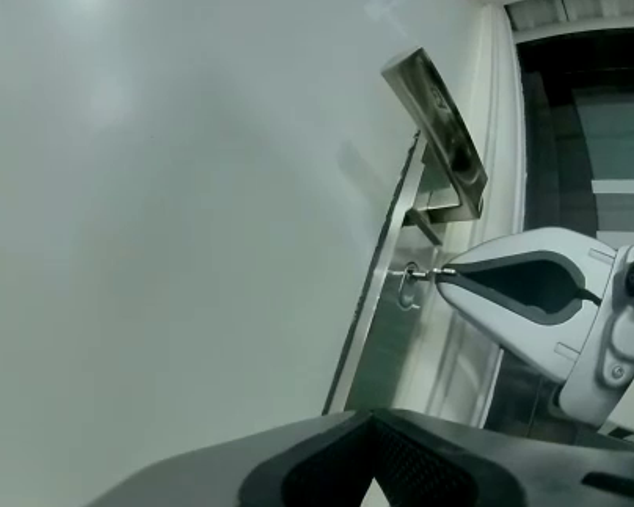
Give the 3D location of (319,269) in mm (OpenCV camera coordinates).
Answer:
(1, 10, 147)

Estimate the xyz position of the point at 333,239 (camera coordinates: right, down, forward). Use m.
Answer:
(0.010, -0.009, 0.154)

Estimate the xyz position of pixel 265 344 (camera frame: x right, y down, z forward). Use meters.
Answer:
(-0.029, 0.049, 0.126)

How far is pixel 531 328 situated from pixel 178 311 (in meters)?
0.189

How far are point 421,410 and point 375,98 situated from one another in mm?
273

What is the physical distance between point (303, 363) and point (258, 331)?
0.122 ft

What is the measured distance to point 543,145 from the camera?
47.7 centimetres

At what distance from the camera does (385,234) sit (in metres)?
0.177

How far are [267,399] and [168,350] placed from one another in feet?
0.199

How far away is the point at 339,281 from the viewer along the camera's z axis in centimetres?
15.6

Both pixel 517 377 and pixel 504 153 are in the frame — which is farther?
pixel 517 377

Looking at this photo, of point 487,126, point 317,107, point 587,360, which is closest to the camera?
point 587,360

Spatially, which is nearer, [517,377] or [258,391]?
[258,391]

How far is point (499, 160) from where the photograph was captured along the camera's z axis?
10.46 inches

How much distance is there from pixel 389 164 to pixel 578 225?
0.627 m

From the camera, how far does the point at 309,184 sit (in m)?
0.145

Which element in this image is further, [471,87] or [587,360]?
[471,87]

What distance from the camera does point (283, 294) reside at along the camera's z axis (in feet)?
0.437

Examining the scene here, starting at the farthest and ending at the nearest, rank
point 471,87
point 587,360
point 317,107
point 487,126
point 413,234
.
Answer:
point 471,87, point 487,126, point 413,234, point 317,107, point 587,360

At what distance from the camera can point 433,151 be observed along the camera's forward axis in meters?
0.138

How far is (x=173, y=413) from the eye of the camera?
9.5 cm

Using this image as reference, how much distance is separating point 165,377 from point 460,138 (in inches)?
7.96

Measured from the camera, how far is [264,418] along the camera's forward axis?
4.72 inches
